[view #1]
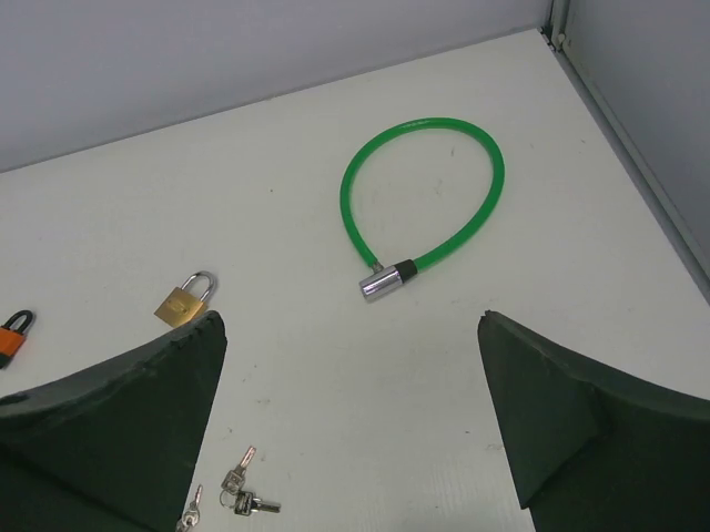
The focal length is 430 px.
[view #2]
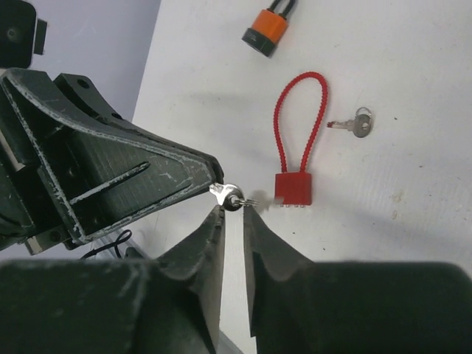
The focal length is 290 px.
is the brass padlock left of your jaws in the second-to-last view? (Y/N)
Y

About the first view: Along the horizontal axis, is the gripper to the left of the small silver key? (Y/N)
N

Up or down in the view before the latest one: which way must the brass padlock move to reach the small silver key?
down

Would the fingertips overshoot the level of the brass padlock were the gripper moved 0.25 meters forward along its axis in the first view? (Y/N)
Y

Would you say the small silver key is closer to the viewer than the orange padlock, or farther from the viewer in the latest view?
closer

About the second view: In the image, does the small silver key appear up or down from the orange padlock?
down

